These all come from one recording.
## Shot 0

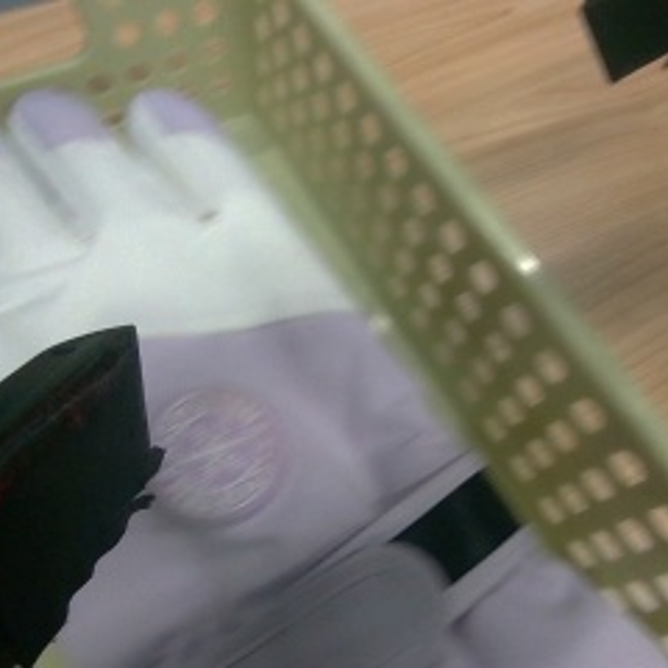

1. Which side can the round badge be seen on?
Left.
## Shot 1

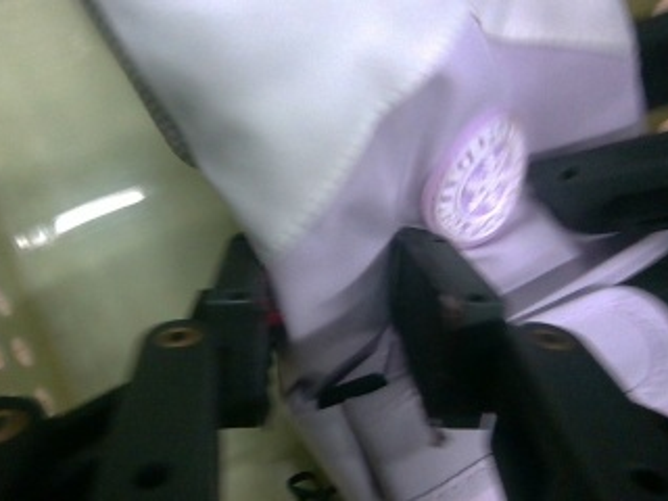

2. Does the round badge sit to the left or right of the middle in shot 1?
Right.
